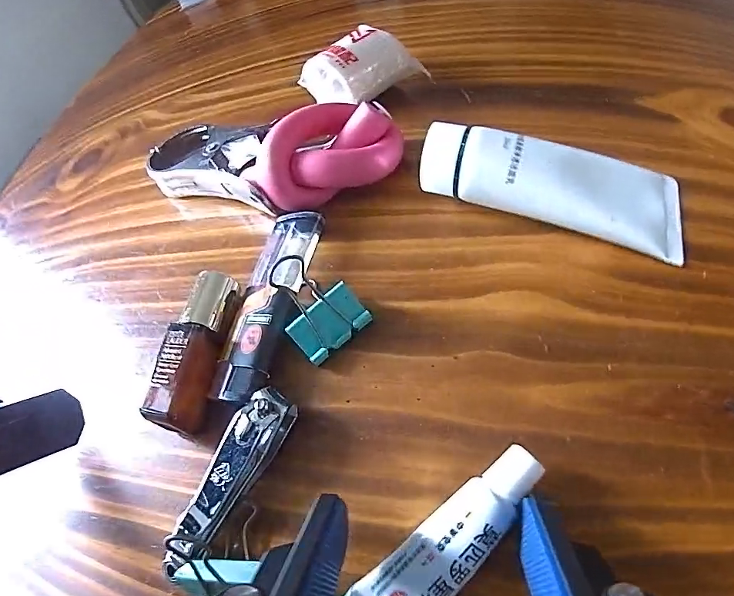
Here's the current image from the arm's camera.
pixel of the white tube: (557, 186)
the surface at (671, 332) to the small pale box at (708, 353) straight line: Small pale box not found.
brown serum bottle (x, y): (186, 351)
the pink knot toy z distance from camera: 183 mm.
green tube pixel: Not found.
